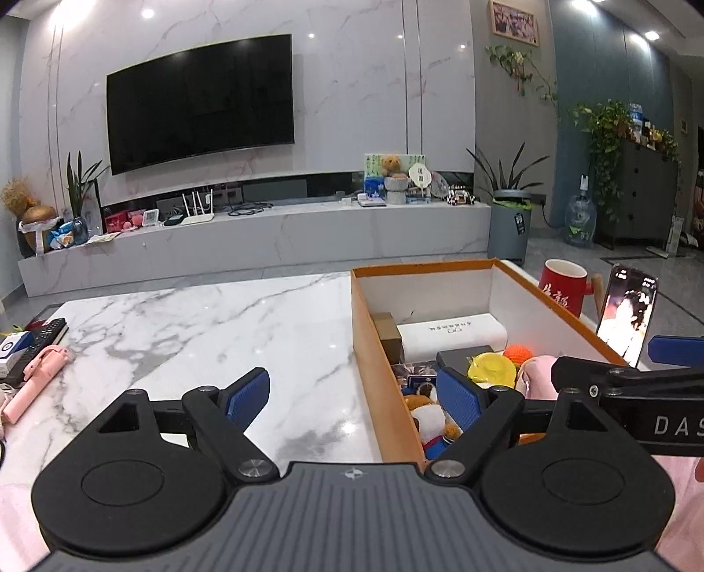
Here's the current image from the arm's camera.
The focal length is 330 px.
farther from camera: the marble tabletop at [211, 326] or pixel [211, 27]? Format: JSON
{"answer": "pixel [211, 27]"}

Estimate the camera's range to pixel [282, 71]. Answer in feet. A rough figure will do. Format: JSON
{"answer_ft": 5}

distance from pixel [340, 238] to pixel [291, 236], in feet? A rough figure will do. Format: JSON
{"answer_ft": 1}

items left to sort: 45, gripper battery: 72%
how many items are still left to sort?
There are 45 items left to sort.

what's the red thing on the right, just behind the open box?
A red mug

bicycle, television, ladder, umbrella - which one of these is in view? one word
Television

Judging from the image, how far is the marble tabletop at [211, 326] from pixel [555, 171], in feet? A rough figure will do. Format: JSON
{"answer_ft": 9}

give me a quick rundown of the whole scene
It's a living room with a white marble-patterned table in front and a big TV on a marble-look wall behind. An open box full of mixed items, including a plush toy, sits on the table with a phone and a red mug near it. Black gripper jaws with blue pads are at the bottom, and there are several potted plants in the background.

